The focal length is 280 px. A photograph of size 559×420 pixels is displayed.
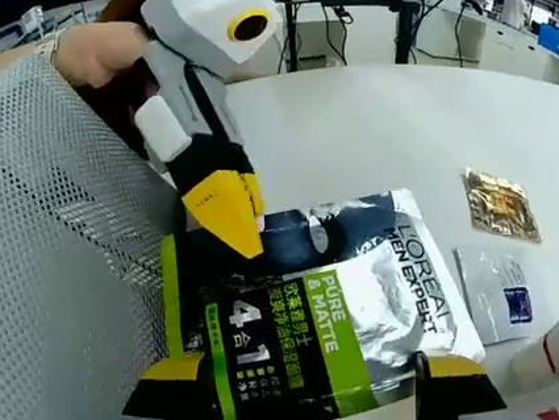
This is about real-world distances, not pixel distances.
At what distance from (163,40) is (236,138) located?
8.2 cm

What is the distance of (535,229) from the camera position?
0.14 meters

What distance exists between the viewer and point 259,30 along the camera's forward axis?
0.489ft

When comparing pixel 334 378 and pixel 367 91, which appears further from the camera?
pixel 367 91

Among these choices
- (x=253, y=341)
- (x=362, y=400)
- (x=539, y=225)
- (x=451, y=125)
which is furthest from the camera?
(x=451, y=125)

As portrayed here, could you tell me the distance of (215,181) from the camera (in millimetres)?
128

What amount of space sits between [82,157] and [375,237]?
0.19 metres

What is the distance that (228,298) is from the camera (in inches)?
5.51

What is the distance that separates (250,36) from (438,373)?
0.20 metres

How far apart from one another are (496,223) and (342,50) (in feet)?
6.41

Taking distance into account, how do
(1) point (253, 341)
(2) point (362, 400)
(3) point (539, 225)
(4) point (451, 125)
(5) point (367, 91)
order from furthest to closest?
(5) point (367, 91) → (4) point (451, 125) → (3) point (539, 225) → (1) point (253, 341) → (2) point (362, 400)

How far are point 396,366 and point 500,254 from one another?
10.2 centimetres

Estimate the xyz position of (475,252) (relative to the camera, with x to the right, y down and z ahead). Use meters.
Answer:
(0.119, 0.024, 0.138)

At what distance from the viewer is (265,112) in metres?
0.29

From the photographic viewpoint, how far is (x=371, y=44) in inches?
63.17

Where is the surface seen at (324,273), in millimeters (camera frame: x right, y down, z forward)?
(23, 33, 141)

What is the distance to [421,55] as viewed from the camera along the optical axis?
2575mm

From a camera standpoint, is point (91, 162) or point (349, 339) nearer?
point (349, 339)

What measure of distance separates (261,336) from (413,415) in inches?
3.25

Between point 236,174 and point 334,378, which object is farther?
point 236,174

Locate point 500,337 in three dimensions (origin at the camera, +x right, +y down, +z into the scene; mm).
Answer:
(114, 66, 100)

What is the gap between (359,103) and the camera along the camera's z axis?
290 millimetres

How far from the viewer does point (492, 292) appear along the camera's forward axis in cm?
11.7
